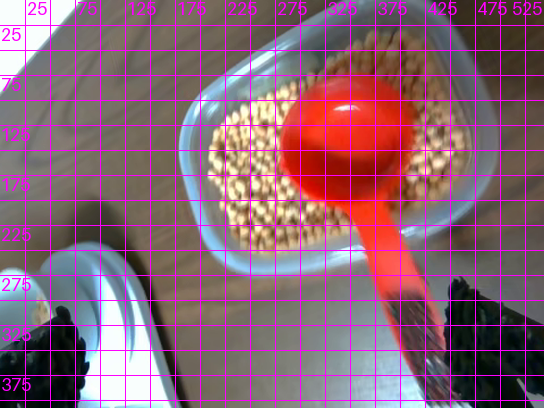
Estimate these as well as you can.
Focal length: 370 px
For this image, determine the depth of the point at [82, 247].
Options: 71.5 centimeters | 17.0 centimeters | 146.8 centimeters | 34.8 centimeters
34.8 centimeters
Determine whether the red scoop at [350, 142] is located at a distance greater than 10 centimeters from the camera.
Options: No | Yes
Yes
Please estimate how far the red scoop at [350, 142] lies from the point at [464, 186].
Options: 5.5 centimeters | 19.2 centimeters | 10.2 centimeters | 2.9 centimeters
5.5 centimeters
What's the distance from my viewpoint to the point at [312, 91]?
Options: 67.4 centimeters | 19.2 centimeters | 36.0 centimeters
19.2 centimeters
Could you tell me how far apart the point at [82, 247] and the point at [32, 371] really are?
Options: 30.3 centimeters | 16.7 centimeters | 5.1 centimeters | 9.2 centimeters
30.3 centimeters
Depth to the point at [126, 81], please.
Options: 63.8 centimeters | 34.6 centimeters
34.6 centimeters
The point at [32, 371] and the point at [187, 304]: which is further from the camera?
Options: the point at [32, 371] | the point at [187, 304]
the point at [187, 304]
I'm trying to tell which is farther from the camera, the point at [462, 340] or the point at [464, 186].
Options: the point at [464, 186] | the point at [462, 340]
the point at [464, 186]
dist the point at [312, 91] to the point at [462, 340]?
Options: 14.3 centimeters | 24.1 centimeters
14.3 centimeters
